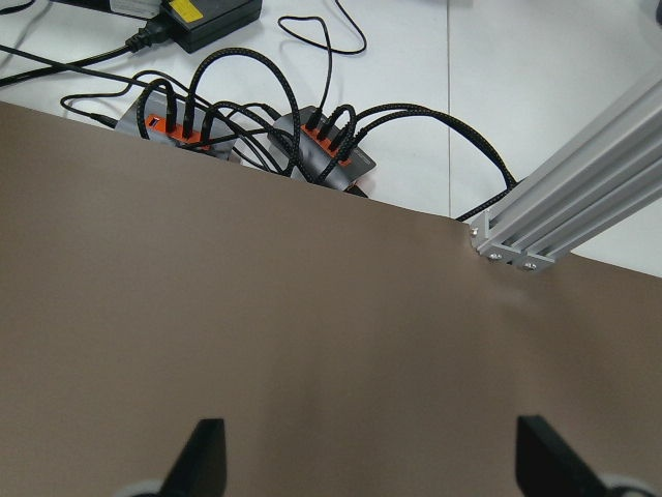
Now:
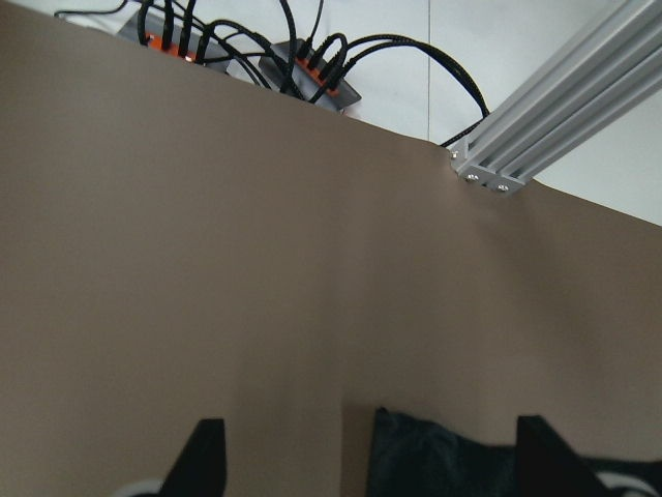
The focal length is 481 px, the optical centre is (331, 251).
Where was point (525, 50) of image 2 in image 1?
[551, 102]
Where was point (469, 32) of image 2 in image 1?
[490, 87]
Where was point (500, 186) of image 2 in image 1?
[527, 264]
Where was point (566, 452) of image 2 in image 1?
on the gripper
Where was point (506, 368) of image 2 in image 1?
hidden
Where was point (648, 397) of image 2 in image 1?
out of view
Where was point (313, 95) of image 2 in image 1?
[324, 169]
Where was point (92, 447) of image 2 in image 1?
out of view
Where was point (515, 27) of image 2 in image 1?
[539, 78]
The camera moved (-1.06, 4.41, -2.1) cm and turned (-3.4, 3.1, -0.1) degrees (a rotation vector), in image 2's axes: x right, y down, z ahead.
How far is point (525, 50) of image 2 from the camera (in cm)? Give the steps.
Same point in image 1: (551, 102)
Lens distortion: small
Without the rotation = (551, 102) rotated by (3.4, -3.1, 0.1) degrees = (525, 74)
Parallax in y = 74 - 50 = 24 px
Pixels from centre = 74 - 251 = -177 px
Depth = (focal length * move down - pixels from centre * move ahead) / parallax = (481 * 4.41 - (-177) * (-2.1)) / 24 = (2121.21 - 371.7) / 24 = 1749.51 / 24 = 72.9 cm
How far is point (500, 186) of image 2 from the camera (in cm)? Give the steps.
Same point in image 1: (527, 264)
Lens distortion: small
Without the rotation = (527, 264) rotated by (3.4, -3.1, 0.1) degrees = (497, 236)
Parallax in y = 236 - 186 = 50 px
Pixels from centre = 236 - 251 = -15 px
Depth = (focal length * move down - pixels from centre * move ahead) / parallax = (481 * 4.41 - (-15) * (-2.1)) / 50 = (2121.21 - 31.5) / 50 = 2089.71 / 50 = 41.8 cm
